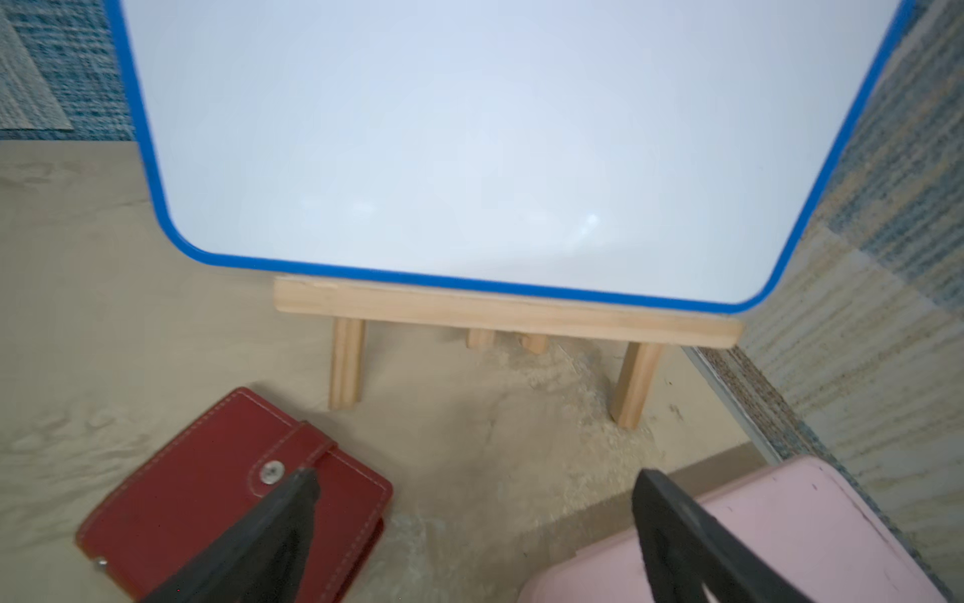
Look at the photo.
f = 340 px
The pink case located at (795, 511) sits 19.5 centimeters from the gripper's fingertips.
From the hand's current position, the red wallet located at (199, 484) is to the left.
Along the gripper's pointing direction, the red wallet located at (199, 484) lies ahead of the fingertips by 3.9 centimeters.
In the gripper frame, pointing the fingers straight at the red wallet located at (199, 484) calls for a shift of 12.8 centimeters to the left and 5.3 centimeters down.
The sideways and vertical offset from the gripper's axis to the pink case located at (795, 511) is 16.7 centimeters to the right and 8.6 centimeters down.
